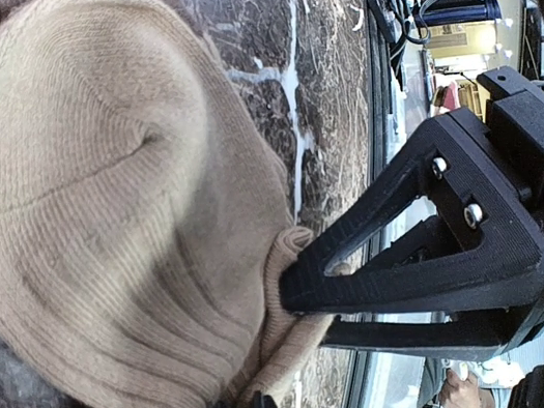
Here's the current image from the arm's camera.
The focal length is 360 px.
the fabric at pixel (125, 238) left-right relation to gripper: left
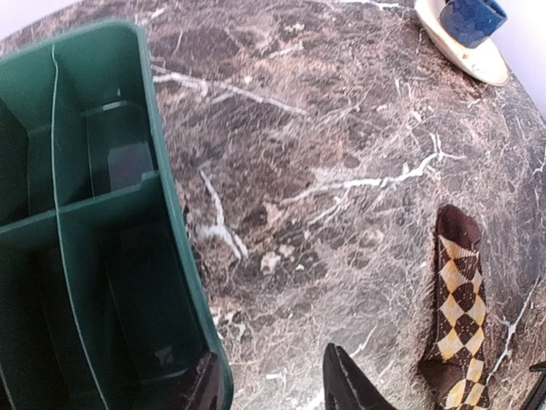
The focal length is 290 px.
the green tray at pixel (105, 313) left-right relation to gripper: left
